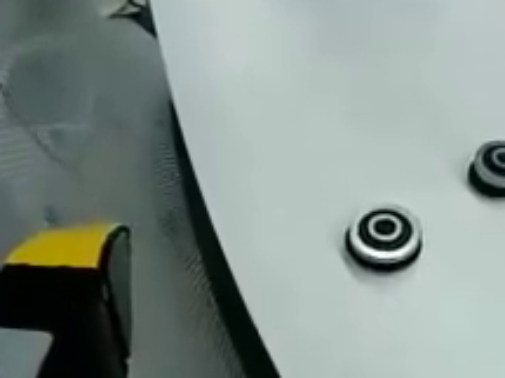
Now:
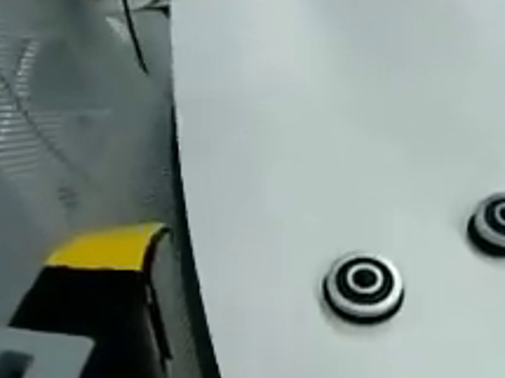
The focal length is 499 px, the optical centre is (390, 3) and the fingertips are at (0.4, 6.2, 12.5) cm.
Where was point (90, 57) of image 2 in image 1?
[82, 58]
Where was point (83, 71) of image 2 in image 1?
[75, 72]
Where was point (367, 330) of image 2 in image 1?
[392, 276]
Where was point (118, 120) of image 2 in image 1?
[109, 116]
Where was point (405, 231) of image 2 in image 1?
[412, 181]
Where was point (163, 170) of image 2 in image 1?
[164, 154]
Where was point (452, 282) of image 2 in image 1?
[461, 225]
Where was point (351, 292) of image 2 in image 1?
[373, 241]
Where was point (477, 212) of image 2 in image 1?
[476, 159]
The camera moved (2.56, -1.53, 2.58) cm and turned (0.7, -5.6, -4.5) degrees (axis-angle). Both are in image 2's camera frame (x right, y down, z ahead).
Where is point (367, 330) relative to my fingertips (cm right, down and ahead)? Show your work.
Match in image 1: (392, 276)
Lens distortion: noticeable, but triangulation still works here
Corrected for the turn = (392, 276) rotated by (-0.7, 5.6, 4.5) degrees = (419, 286)
Parallax in x = 419 - 367 = 52 px
Pixels from centre = 419 - 390 = 29 px
Depth = (focal length · move right - pixels from centre · move ahead) / parallax = (499 · 2.56 - 29 · 2.58) / 52 = (1277.44 - 74.82) / 52 = 1202.62 / 52 = 23.1 cm
Right of the camera ≈ -1.2 cm
Down from the camera ≈ 17.9 cm
Offset = (right, down, depth) - fingertips = (-1.2, 17.9, 23.1) - (0.4, 6.2, 12.5) = (-1.6, 11.7, 10.6) cm
Between the fingers? no
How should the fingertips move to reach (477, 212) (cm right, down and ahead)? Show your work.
Match in image 1: (476, 159)
Lens distortion: too large to triangulate
Depth ≈ 28.4 cm
Right of the camera ≈ 5.4 cm
Down from the camera ≈ 12.9 cm
Offset = (right, down, depth) - fingertips = (5.4, 12.9, 28.4) - (0.4, 6.2, 12.5) = (5.0, 6.7, 15.9) cm
Between the fingers? no
